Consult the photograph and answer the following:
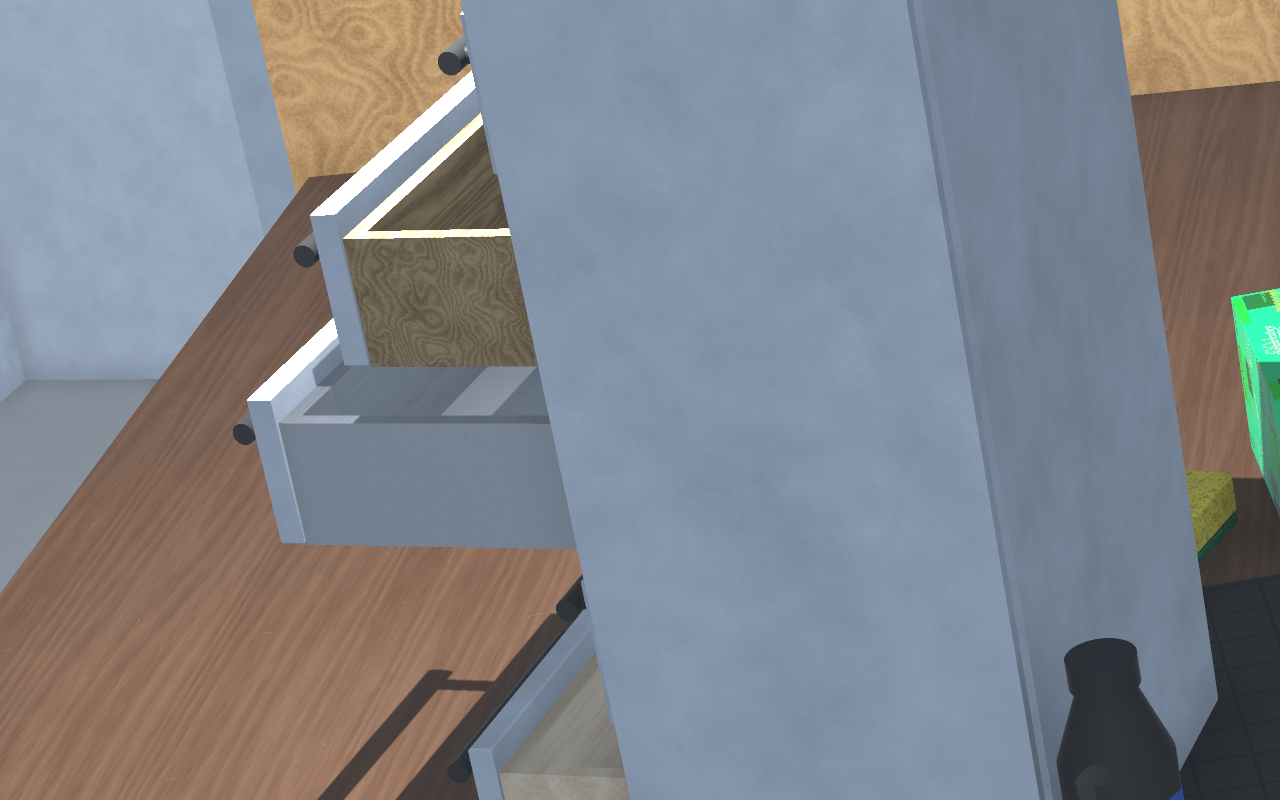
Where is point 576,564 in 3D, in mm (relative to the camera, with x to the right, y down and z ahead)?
(-34, 89, 2198)

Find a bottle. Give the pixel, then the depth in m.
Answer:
(1113,730), 1.659 m

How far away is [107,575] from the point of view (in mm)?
2298

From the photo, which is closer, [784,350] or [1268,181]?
[784,350]

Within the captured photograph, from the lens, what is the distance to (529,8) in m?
1.635

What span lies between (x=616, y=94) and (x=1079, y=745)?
326mm

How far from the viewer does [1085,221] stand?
5.749 feet

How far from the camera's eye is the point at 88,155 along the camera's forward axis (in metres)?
5.028

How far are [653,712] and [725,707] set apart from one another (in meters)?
0.035

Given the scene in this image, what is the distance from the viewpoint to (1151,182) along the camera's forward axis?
8.365 ft

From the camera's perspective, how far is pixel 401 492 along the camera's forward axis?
5.878 feet

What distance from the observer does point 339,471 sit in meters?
1.800

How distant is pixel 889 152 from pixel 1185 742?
410mm

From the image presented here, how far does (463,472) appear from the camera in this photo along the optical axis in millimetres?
1774

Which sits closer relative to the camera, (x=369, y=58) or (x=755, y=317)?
(x=755, y=317)

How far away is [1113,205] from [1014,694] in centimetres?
23.5

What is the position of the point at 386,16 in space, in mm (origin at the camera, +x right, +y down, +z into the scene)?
(-173, -262, 2786)

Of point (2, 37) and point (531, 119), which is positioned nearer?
point (531, 119)
